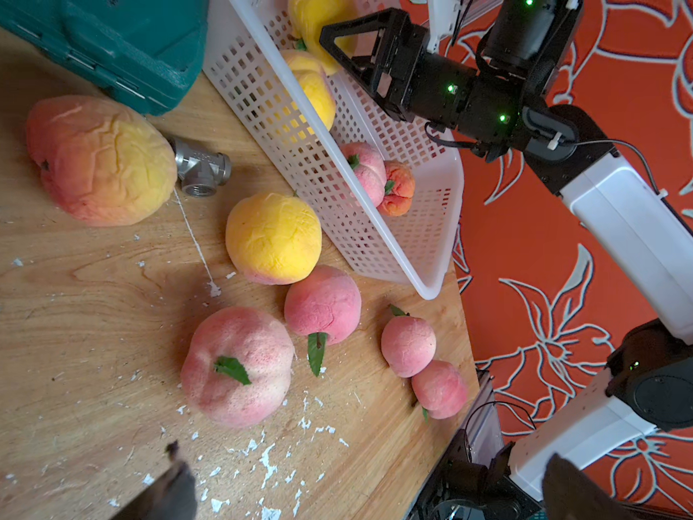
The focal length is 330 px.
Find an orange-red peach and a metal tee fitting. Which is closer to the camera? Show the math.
Orange-red peach: at (97, 160), depth ≈ 19.2 cm
Metal tee fitting: at (201, 167), depth ≈ 28.1 cm
Compare the depths: 19.2 < 28.1
Closer: orange-red peach
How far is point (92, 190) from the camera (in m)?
0.20
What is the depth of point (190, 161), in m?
0.27
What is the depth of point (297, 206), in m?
0.29
